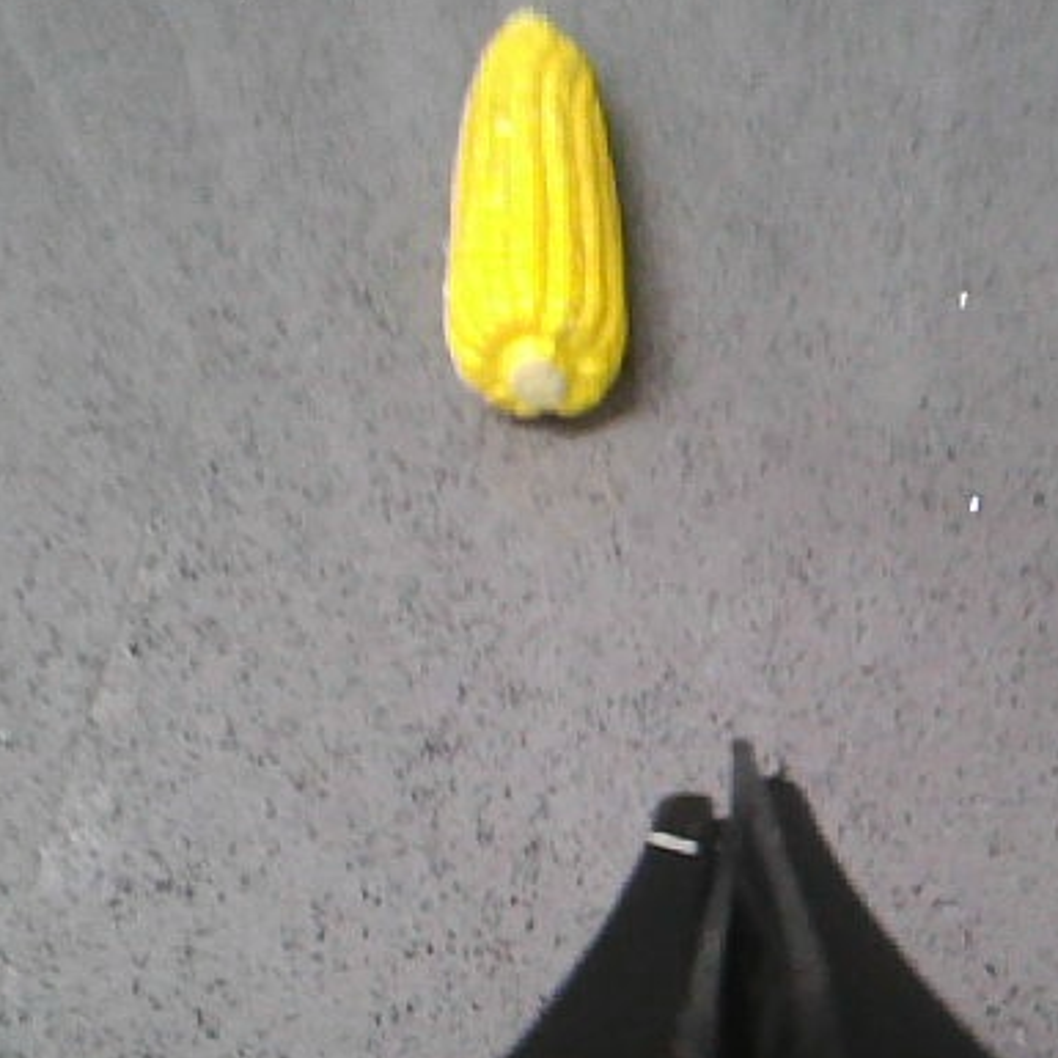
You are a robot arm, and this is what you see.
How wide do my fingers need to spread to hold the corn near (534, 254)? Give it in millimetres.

48mm

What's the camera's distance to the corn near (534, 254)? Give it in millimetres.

363mm

